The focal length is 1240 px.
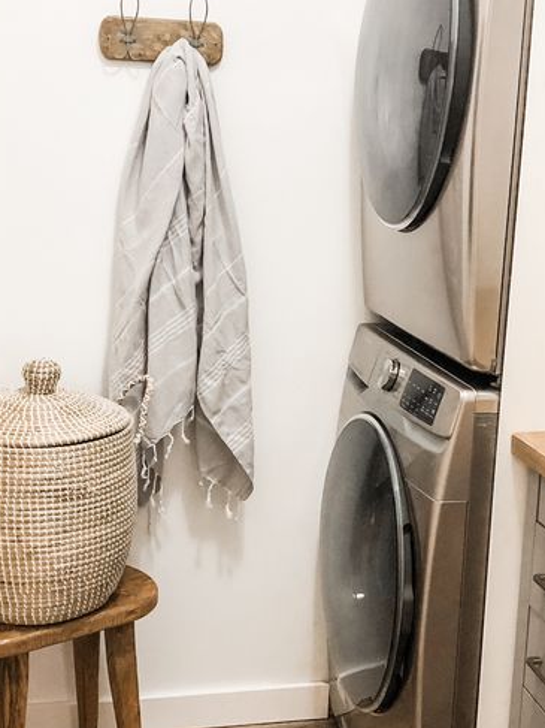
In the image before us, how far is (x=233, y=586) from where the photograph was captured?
2.71 meters

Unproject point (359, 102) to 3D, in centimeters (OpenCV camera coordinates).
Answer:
(18, -53, 251)

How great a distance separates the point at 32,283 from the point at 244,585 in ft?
2.61

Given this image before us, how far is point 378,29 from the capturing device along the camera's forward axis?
2.36 m

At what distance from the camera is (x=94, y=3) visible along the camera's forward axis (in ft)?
7.95

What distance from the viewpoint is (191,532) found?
8.74ft

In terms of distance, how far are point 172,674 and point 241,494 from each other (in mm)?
448

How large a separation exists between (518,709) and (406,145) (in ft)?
3.26

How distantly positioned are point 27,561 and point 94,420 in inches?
10.7

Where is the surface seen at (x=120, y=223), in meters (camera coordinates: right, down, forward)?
(-0.30, -0.28, 2.48)

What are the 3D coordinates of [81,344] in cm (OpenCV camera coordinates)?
(-39, -4, 254)

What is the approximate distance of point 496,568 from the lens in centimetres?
207

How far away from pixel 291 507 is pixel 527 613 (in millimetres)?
788

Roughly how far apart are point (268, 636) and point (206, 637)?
138 mm

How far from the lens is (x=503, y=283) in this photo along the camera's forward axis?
1.98 metres

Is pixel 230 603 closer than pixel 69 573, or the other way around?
pixel 69 573

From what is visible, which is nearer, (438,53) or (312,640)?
(438,53)

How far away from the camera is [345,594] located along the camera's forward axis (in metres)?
2.46

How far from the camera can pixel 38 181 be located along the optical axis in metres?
2.46

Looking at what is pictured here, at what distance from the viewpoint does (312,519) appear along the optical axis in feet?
8.94

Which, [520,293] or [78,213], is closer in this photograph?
[520,293]
